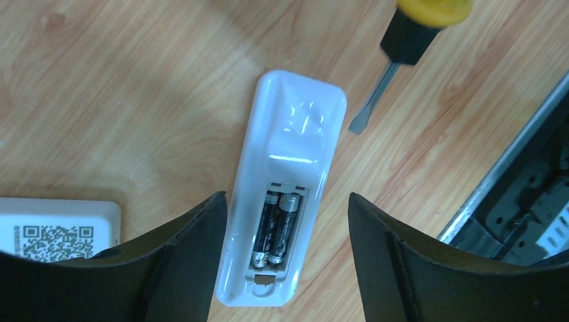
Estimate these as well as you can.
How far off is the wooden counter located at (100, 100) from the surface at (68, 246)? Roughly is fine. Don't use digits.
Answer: Three inches.
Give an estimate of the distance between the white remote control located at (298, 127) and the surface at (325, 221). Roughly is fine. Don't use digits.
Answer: Three inches.
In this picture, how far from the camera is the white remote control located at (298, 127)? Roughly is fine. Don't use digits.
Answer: Six inches.
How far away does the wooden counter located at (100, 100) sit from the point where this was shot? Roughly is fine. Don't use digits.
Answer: Five inches.
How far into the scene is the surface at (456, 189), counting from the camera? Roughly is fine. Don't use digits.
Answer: Eight inches.
